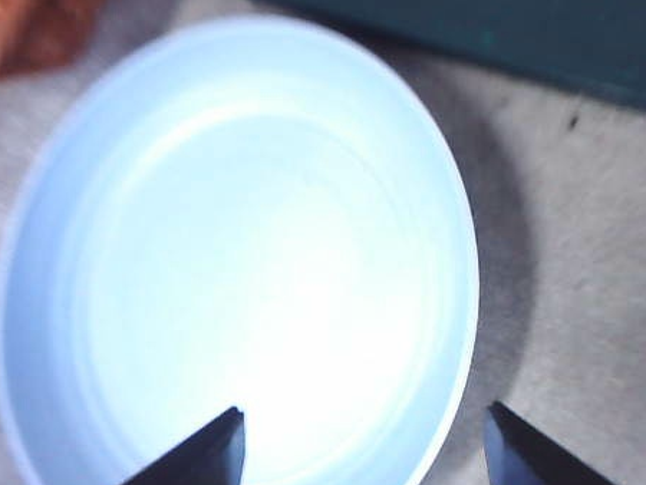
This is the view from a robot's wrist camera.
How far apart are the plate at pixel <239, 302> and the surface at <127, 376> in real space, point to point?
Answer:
2.4 inches
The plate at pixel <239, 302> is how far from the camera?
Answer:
9.9 inches
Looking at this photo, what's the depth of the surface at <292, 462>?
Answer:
9.0 inches
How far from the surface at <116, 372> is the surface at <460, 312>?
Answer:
6.0 inches
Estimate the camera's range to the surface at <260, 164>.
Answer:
10.2 inches
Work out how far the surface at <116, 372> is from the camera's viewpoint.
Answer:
10.8 inches
